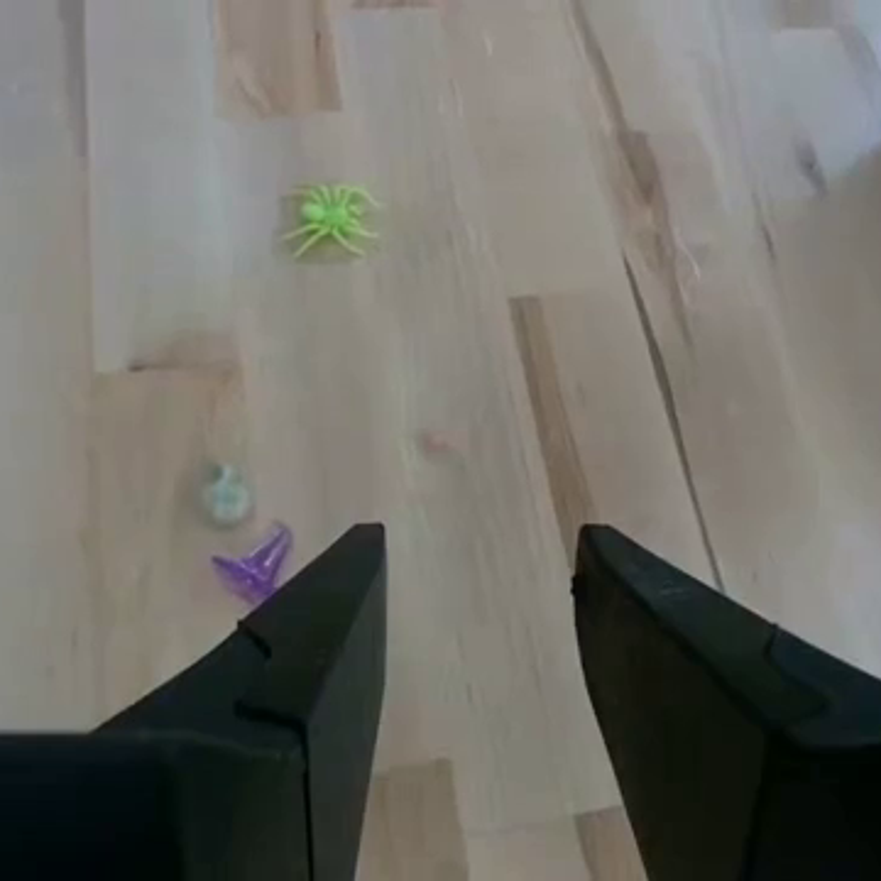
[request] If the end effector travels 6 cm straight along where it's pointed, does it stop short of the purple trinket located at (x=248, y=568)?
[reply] yes
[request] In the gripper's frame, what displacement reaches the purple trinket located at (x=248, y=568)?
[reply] left: 5.9 cm, down: 5.6 cm, forward: 9.8 cm
